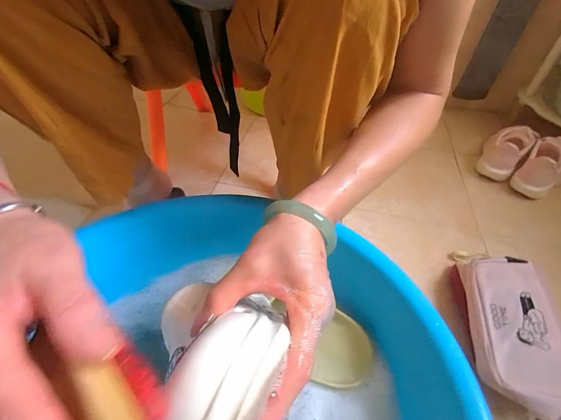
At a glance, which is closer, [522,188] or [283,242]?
[283,242]

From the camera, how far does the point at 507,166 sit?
706 mm

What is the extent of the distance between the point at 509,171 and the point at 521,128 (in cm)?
12.6

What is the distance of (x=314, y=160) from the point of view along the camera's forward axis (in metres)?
0.31

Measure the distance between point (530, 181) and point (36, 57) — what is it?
91.2 centimetres

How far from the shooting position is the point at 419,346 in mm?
315

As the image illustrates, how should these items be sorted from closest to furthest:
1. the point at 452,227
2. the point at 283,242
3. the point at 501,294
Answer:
the point at 283,242 → the point at 501,294 → the point at 452,227

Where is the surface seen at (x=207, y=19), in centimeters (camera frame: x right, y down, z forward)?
(-9.6, -25.4, 38.5)

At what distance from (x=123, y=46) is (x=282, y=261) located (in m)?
0.25

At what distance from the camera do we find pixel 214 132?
89.2 cm

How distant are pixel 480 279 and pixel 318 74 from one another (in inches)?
17.25

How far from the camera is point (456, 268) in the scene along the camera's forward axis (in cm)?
53.7

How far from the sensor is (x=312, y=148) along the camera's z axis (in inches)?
11.83

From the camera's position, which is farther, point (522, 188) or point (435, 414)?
point (522, 188)

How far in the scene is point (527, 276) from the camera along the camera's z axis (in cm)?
46.2

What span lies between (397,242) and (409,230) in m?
0.05

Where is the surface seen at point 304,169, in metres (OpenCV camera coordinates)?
(0.028, -0.047, 0.334)

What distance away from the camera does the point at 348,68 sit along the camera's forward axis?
22.7cm

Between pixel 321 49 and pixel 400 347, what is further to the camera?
pixel 400 347

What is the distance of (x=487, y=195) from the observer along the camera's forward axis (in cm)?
69.9

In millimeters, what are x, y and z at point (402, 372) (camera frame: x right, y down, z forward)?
(137, 181, 331)

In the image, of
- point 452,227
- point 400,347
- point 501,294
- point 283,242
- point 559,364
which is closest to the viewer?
point 283,242

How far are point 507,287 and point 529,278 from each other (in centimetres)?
4.0
